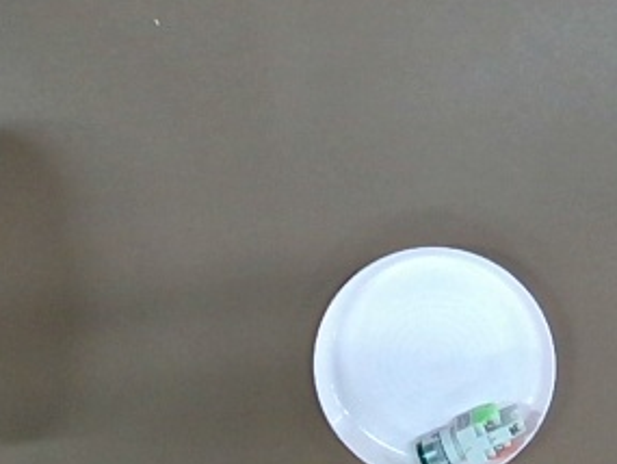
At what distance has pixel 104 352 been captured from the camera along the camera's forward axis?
0.70 metres

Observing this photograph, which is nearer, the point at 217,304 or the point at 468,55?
the point at 468,55

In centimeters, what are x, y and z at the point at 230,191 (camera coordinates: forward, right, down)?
(66.7, -5.8, -3.2)

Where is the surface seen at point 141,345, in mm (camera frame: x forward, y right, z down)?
(695, -129, 89)

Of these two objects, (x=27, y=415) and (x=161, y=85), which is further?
(x=27, y=415)

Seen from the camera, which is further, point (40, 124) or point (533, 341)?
point (40, 124)

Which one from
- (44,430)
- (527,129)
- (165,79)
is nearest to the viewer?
(527,129)

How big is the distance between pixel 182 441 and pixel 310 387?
0.370 feet

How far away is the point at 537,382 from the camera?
628 mm

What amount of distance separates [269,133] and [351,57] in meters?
0.09

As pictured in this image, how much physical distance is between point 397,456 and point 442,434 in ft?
0.14

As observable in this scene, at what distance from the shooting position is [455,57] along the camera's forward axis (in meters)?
0.62

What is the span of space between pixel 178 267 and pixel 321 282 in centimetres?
11.4

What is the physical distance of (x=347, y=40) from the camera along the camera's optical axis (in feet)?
2.09

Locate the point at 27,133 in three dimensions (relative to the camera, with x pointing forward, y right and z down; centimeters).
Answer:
(69.2, -21.7, -7.8)

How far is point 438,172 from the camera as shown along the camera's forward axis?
634mm

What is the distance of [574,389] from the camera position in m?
0.63

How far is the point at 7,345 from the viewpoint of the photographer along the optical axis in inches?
28.19

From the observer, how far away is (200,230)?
0.68 metres

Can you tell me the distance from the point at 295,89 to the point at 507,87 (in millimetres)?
162

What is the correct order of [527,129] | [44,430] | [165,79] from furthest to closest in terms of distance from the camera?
[44,430]
[165,79]
[527,129]

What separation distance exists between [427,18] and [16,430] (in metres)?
0.47

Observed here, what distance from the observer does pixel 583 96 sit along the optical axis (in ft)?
1.99
